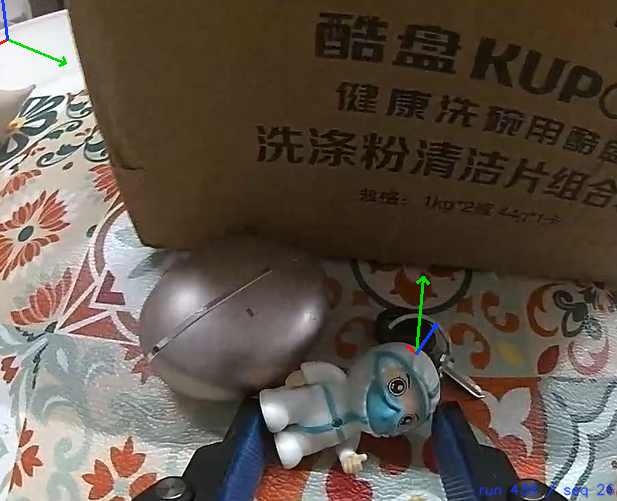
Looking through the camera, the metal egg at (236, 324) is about 0.113 metres away.
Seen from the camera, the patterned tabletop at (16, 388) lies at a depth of 0.124 metres.
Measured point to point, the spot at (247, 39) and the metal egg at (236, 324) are 0.074 metres apart.
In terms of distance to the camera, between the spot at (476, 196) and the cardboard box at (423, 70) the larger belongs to the spot at (476, 196).
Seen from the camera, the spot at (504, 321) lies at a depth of 0.144 metres.
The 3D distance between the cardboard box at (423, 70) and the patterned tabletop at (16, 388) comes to 0.170 metres.
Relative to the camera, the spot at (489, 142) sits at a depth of 0.106 metres.
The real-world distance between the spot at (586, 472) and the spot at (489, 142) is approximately 0.115 metres.
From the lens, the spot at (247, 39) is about 0.089 metres away.
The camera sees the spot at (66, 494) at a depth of 0.102 metres.
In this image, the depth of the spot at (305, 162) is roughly 0.118 metres.
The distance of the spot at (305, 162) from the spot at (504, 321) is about 0.095 metres.
